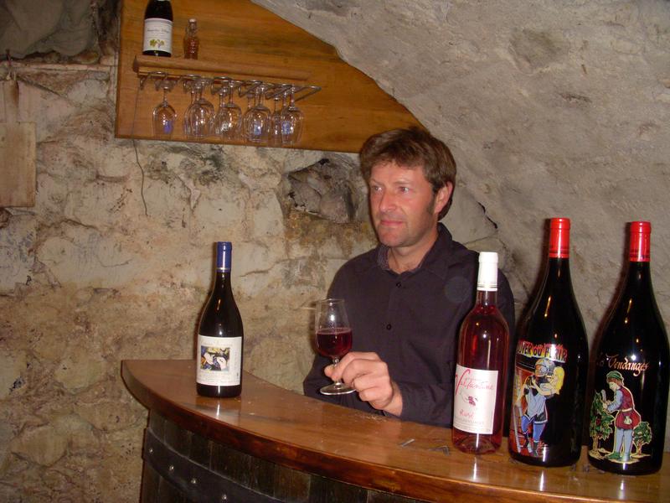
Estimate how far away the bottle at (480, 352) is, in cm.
114.3
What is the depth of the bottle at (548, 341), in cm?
111.4
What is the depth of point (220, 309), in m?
1.373
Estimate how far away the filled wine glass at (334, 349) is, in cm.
128.8
